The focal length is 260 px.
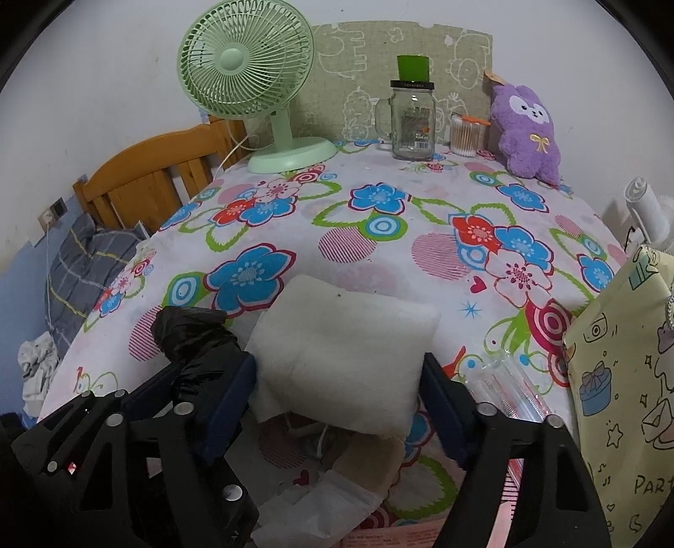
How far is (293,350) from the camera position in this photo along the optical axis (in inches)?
4.36

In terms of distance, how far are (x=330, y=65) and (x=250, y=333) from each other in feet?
1.74

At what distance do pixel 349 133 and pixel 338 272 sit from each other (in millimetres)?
432

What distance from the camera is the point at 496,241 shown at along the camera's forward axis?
218 mm

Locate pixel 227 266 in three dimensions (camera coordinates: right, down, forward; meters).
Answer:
(-0.102, -0.021, 0.233)

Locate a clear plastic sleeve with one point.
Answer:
[513, 392]

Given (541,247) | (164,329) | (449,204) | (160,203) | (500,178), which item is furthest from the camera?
(160,203)

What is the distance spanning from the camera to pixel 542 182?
0.32 metres

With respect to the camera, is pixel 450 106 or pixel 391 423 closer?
pixel 391 423

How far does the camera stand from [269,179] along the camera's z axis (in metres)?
0.38

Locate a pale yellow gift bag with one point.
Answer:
(624, 380)

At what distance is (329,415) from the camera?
10.3cm

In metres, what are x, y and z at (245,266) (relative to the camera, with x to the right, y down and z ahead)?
(-0.082, -0.021, 0.229)

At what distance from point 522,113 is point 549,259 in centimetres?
31.8

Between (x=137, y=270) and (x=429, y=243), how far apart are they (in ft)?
1.09

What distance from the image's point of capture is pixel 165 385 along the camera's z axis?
0.366 ft

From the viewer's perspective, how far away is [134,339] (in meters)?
0.18

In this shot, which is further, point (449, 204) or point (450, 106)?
point (450, 106)

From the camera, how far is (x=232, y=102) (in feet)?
0.94
